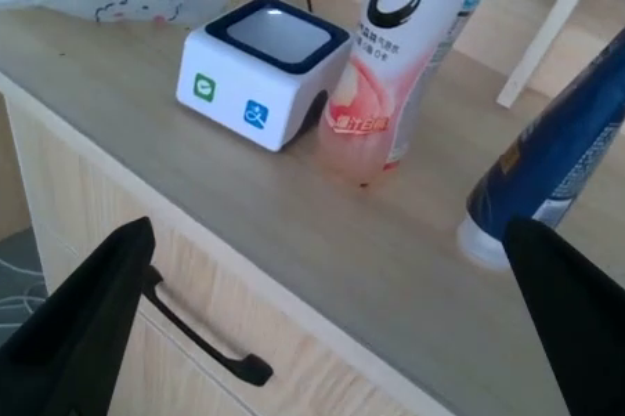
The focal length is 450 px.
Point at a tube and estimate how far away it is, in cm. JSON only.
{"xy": [591, 131], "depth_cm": 22.2}
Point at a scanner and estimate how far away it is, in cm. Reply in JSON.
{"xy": [257, 69], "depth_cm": 30.2}
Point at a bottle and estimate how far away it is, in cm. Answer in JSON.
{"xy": [390, 76], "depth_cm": 26.8}
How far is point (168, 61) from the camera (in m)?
0.401
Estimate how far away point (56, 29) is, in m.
0.396
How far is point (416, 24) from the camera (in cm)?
24.4
